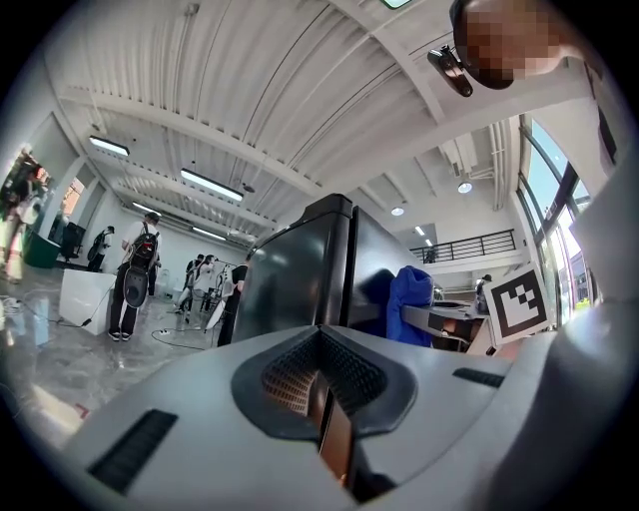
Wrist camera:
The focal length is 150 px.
Question: the depth at the cloth in cm?
Answer: 19.9

Question: Of the two, pixel (302, 176) and pixel (408, 340), which is closest to the camera?
Answer: pixel (408, 340)

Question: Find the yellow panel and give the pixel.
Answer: Not in the image

